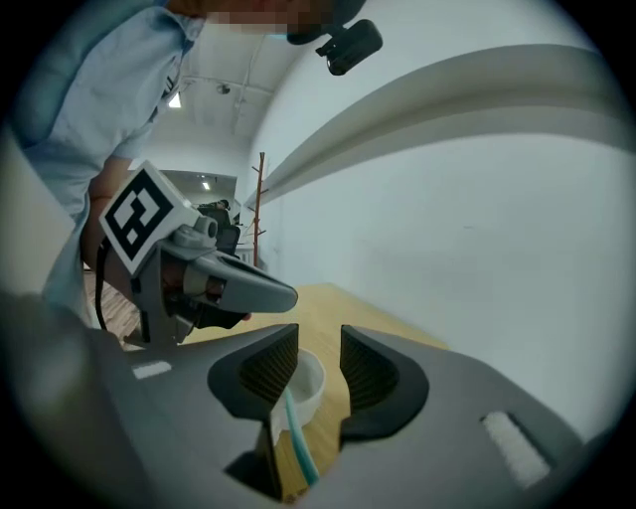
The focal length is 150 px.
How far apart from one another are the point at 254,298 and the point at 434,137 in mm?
607

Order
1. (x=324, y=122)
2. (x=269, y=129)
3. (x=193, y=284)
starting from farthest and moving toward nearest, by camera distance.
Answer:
(x=269, y=129)
(x=324, y=122)
(x=193, y=284)

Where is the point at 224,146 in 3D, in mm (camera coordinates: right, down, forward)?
(-2229, -2464, 2739)

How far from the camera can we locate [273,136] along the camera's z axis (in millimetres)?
1210

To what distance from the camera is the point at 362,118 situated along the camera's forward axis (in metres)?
0.469

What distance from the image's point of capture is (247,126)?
2.483 metres

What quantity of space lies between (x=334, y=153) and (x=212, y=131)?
3953 millimetres

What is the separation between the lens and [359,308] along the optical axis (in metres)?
0.511

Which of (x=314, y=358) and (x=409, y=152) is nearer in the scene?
(x=314, y=358)

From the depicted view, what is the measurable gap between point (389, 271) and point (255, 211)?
124.1cm

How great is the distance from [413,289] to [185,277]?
20.61 inches

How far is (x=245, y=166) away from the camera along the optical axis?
10.014ft

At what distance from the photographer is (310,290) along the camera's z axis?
25.16 inches

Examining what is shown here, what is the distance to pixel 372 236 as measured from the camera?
0.555 metres

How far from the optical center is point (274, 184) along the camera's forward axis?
1516 mm

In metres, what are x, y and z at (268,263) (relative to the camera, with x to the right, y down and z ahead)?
(-0.601, 0.144, 1.730)

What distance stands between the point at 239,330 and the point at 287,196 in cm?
115.4

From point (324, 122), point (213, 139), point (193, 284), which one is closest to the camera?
point (193, 284)

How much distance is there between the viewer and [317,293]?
0.614 metres

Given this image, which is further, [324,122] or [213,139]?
[213,139]

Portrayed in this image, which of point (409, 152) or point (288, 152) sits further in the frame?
point (288, 152)

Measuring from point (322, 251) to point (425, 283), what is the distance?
0.545 meters

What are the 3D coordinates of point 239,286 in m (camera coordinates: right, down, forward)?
(-0.066, 0.029, 0.115)
